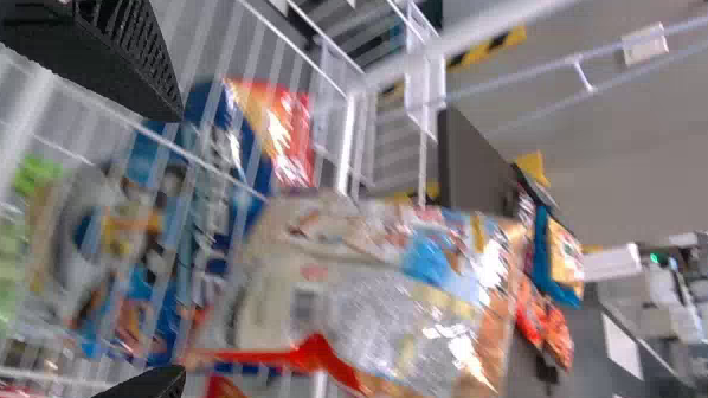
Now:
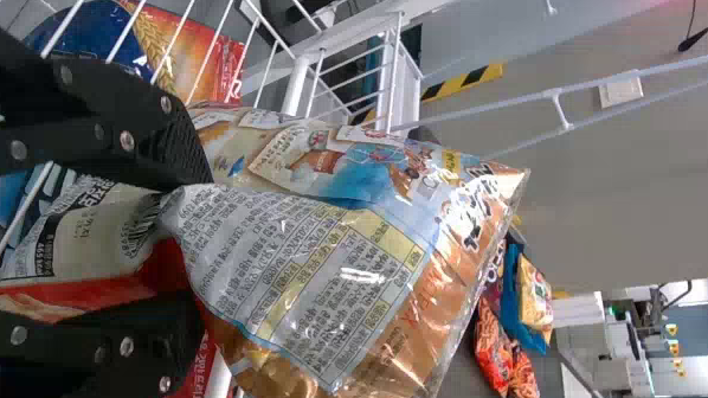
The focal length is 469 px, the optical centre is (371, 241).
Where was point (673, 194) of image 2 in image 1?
[699, 147]
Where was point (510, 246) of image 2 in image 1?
[539, 209]
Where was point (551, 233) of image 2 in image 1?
[580, 193]
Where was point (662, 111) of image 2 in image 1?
[686, 66]
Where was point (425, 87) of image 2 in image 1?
[450, 58]
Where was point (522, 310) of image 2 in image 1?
[553, 269]
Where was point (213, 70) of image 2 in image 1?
[291, 124]
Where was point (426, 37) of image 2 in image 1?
[447, 3]
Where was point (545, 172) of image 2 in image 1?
[571, 134]
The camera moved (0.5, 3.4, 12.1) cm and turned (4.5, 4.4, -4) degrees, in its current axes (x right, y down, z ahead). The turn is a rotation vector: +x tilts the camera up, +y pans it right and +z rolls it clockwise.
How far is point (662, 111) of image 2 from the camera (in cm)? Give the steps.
In image 1: (686, 66)
Lens distortion: small
With the camera's turn undone = (686, 66) rotated by (-4.5, -4.4, 4) degrees = (639, 133)
Shift in x = 639 - 662 = -23 px
Pixels from centre = 639 - 371 = 268 px
Depth = (focal length * move right - pixels from centre * move ahead) / shift = (469 * 0.5 - 268 * 12.1) / (-23) = (234.5 - 3242.8) / (-23) = -3008.3 / (-23) = 130.8 cm
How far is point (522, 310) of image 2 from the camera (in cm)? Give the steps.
In image 1: (553, 269)
Lens distortion: small
With the camera's turn undone = (553, 269) rotated by (-4.5, -4.4, 4) degrees = (510, 316)
Shift in x = 510 - 522 = -12 px
Pixels from centre = 510 - 371 = 139 px
Depth = (focal length * move right - pixels from centre * move ahead) / shift = (469 * 0.5 - 139 * 12.1) / (-12) = (234.5 - 1681.9) / (-12) = -1447.4 / (-12) = 120.6 cm
